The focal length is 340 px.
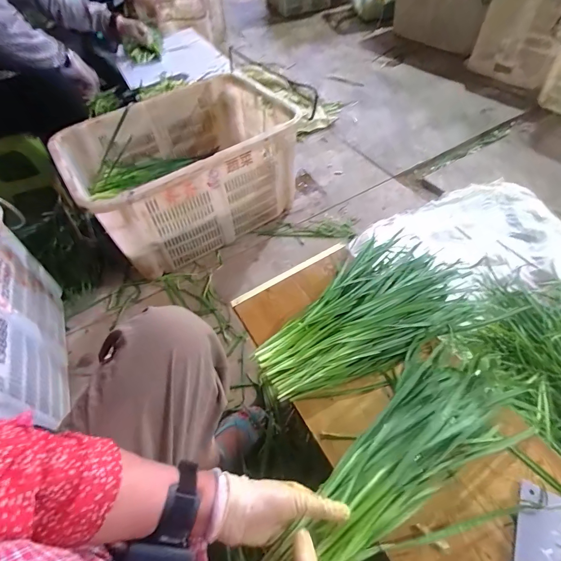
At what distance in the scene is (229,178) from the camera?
101.7cm

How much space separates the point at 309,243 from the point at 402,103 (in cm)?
122.8

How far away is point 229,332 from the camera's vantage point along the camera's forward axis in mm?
1000

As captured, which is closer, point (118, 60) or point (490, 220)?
point (490, 220)

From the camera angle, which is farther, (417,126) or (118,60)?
(417,126)

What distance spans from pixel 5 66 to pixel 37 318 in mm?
813

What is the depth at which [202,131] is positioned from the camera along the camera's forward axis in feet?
4.457

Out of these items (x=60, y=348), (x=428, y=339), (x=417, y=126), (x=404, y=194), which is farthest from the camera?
(x=417, y=126)

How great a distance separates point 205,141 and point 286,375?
1112mm

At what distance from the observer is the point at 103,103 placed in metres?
1.384

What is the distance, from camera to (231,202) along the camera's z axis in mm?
1077

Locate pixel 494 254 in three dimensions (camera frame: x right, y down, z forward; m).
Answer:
(0.691, -0.083, 1.100)

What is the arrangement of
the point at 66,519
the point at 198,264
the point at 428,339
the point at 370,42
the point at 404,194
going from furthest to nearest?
1. the point at 370,42
2. the point at 404,194
3. the point at 198,264
4. the point at 428,339
5. the point at 66,519

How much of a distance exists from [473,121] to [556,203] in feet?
2.343

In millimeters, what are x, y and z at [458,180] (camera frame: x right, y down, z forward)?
(731, -413, 1402)

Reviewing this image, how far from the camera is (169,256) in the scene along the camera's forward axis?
107.2 cm

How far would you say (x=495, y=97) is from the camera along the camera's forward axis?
1.735m

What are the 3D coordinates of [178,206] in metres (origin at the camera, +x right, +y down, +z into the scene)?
(-0.289, -0.210, 0.964)

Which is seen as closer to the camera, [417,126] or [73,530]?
[73,530]

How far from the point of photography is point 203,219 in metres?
1.049

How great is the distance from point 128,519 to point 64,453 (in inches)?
3.74

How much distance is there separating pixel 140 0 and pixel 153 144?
57.75 inches

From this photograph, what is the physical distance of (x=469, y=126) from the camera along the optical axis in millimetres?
1743
